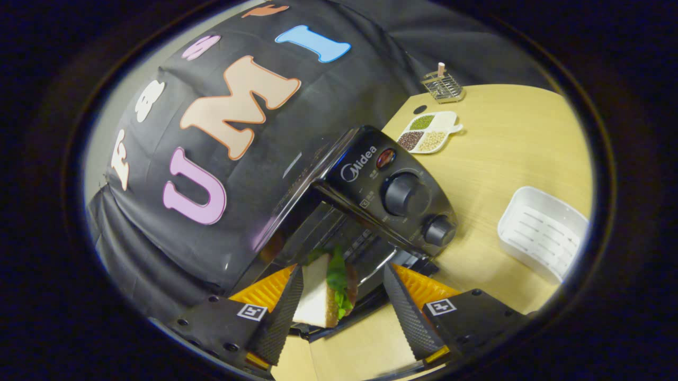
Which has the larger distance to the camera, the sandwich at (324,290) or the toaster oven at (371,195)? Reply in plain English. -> The sandwich is the more distant one.
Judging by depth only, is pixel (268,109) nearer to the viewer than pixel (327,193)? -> No
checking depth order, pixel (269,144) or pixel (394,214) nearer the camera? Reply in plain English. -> I'd say pixel (394,214).
